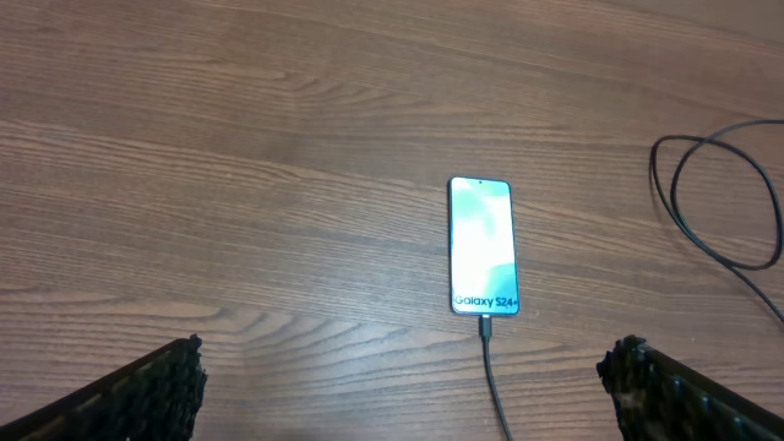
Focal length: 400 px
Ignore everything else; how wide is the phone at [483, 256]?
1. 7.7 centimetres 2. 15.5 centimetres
1. 7.7 centimetres

